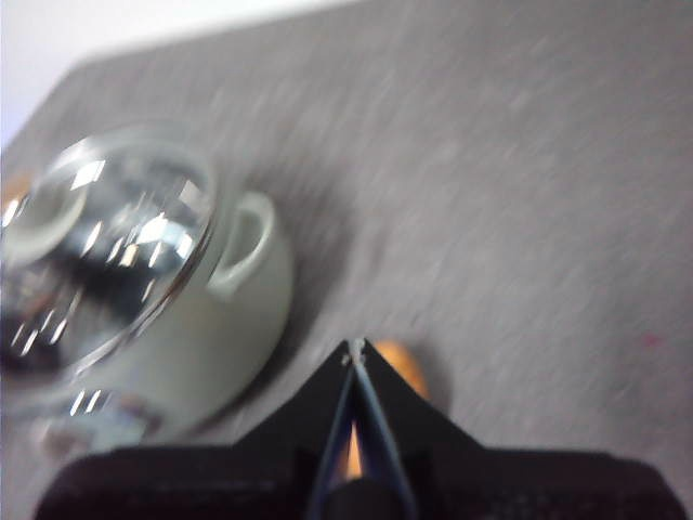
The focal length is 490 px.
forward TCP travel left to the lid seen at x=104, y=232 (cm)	26.5
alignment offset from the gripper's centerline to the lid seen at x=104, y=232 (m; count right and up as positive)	(-0.203, -0.052)
